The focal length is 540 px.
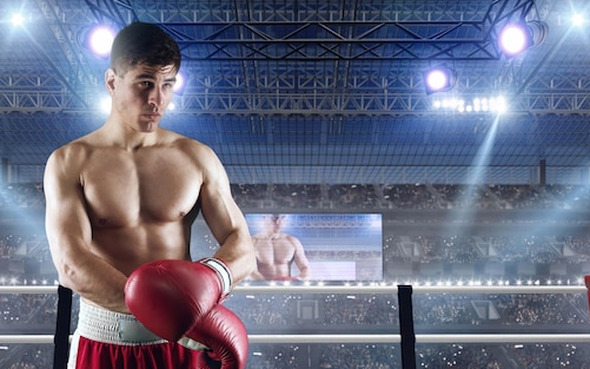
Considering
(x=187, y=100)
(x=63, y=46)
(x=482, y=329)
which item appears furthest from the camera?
(x=482, y=329)

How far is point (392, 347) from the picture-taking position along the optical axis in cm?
1279

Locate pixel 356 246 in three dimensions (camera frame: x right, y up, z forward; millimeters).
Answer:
(1339, -1365, 11740)

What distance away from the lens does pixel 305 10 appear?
8.79 meters

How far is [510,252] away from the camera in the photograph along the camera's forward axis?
45.3ft

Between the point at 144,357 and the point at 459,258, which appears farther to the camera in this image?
the point at 459,258

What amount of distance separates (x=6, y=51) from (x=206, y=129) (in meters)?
4.35

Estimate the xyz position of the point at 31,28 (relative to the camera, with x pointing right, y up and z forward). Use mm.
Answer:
(-4224, 2487, 8800)

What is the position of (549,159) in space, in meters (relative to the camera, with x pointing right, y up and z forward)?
(7.21, 0.70, 15.22)

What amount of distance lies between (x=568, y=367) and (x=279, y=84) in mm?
9613

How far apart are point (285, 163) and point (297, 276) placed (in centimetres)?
437

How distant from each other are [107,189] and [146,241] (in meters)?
0.14

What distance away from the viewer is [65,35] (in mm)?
8684

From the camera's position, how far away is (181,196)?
50.3 inches

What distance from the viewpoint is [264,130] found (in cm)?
1263

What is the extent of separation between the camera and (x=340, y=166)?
1534 centimetres

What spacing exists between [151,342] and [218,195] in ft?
1.24

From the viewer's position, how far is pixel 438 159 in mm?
14629

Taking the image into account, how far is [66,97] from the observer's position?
425 inches

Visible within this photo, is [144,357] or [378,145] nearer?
[144,357]

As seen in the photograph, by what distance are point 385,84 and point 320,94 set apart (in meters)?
1.27

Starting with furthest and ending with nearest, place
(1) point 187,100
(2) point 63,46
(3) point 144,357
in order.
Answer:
(1) point 187,100, (2) point 63,46, (3) point 144,357

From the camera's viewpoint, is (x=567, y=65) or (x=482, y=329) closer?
(x=567, y=65)
